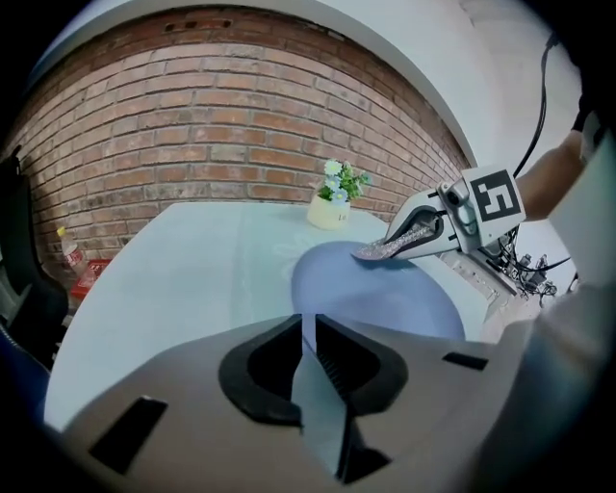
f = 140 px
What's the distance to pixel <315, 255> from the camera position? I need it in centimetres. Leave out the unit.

21.0

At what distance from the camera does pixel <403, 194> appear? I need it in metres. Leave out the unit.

0.731

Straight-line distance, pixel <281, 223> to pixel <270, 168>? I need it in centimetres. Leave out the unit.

22.6

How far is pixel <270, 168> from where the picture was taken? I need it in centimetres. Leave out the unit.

44.0

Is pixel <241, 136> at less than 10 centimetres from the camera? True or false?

false

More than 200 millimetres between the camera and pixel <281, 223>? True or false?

true

